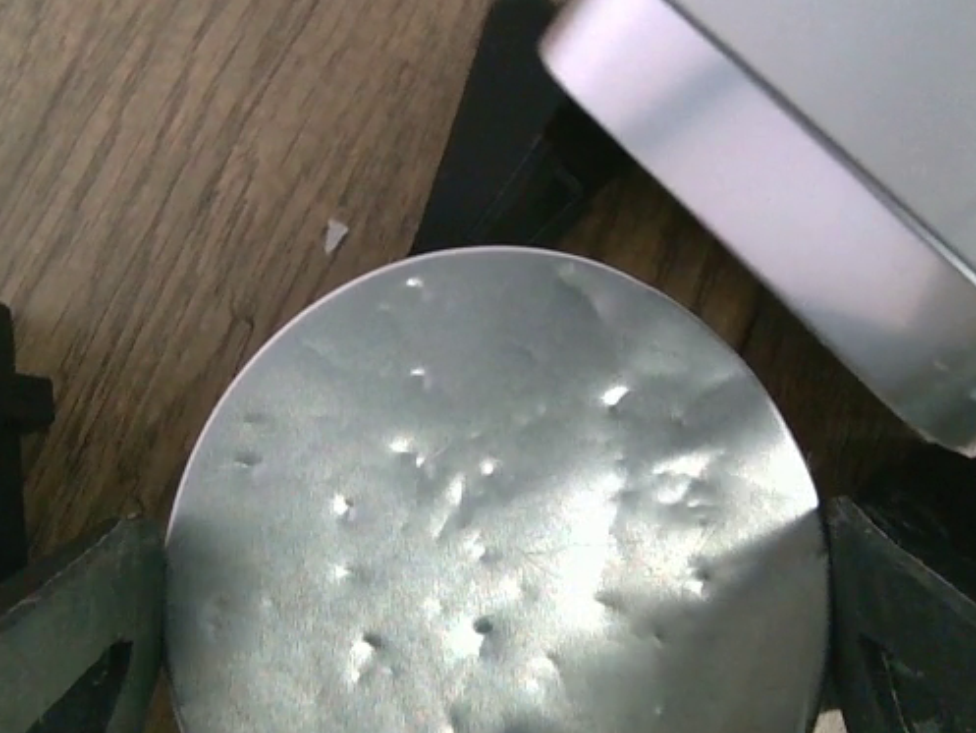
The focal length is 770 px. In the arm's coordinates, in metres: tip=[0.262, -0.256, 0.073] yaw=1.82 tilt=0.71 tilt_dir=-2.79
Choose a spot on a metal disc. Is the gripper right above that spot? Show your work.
Metal disc: pixel (499, 506)
Spot straight below the gripper: (492, 558)
Gap right in the image ~ 0.001 m
Gap up in the image ~ 0.006 m
Image right, in the arm's axes = (cos(yaw), sin(yaw)) = (cos(1.82), sin(1.82)) = (-0.247, 0.969)
Image up, in the arm's axes = (-sin(yaw), cos(yaw)) = (-0.969, -0.247)
Move = gap right * image right + gap up * image up = 0.001 * (-0.247, 0.969) + 0.006 * (-0.969, -0.247) = (-0.006, -0.001) m
New position = tip + move = (0.262, -0.256) + (-0.006, -0.001) = (0.256, -0.257) m
Length of the move = sqrt((-0.006)**2 + (-0.001)**2) = 0.006 m
Lined up (within 0.02 m)? 0.006 < 0.02, so yes
